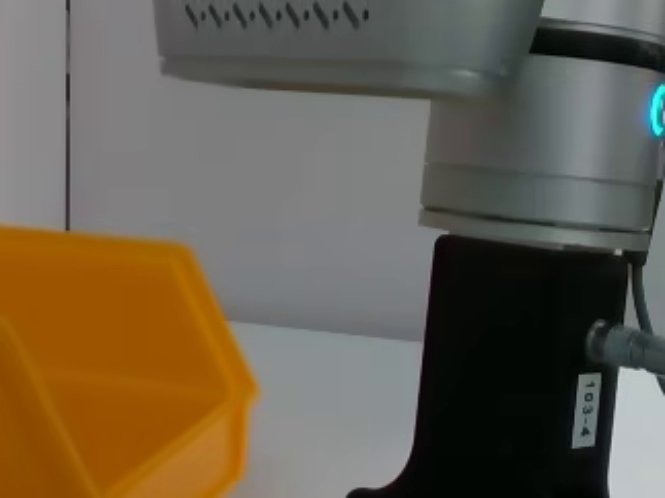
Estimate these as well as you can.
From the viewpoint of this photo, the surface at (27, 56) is 33.5 inches away.
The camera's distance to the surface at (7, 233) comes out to 21.6 inches.
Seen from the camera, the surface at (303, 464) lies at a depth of 24.4 inches.
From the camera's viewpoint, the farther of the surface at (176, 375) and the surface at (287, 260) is the surface at (287, 260).
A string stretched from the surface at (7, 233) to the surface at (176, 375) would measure 3.9 inches.
